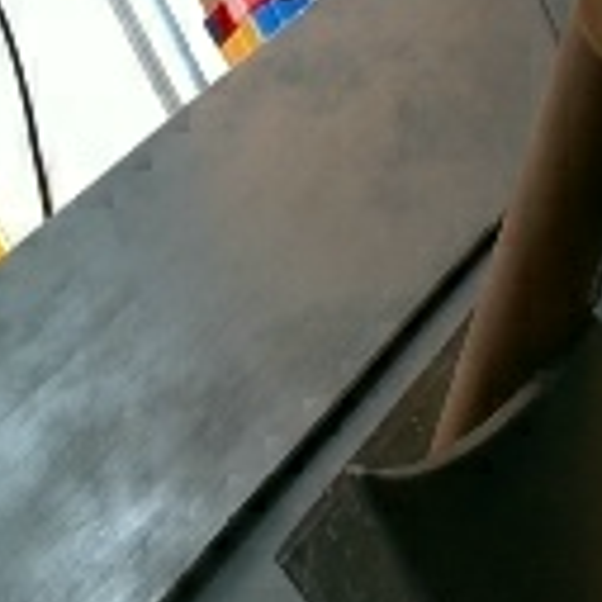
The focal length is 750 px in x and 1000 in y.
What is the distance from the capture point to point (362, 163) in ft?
1.50

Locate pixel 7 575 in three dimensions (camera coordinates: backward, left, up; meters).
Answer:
(-0.362, 0.132, -0.093)

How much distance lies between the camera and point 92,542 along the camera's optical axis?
0.36 m

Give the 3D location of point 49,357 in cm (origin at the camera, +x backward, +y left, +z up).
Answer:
(-41.7, 13.2, -2.2)

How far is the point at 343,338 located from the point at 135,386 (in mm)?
109

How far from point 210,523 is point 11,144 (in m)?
0.30

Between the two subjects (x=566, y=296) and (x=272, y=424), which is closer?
(x=566, y=296)

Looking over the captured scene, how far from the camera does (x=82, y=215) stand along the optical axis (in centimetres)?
46.3

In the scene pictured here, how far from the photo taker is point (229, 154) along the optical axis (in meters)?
0.47

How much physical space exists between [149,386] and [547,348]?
278mm

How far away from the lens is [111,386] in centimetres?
40.3

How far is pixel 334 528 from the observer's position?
0.24m

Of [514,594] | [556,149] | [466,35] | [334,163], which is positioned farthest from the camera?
[466,35]

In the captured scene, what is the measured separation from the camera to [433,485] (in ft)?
0.46

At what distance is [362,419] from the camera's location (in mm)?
370

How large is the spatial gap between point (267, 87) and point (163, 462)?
0.21 metres

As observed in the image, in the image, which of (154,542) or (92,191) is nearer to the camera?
(154,542)

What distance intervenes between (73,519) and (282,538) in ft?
0.34

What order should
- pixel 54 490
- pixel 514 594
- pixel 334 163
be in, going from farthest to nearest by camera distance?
pixel 334 163 > pixel 54 490 > pixel 514 594

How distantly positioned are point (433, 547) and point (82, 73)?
48.9 centimetres

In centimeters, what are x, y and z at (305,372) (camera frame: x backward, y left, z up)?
(-39.2, -0.3, -2.7)

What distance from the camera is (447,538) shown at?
0.463 ft

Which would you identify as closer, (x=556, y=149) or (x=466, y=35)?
(x=556, y=149)
